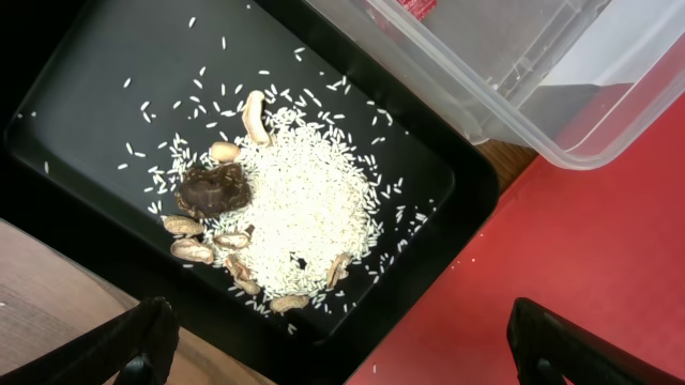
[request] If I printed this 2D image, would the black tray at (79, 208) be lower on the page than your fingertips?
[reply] no
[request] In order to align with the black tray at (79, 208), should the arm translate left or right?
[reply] left
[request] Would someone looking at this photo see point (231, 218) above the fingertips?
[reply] yes
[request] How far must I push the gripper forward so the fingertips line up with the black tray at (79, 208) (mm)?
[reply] 120 mm
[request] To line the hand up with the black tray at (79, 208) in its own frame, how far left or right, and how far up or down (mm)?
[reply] 166 mm left / 32 mm down
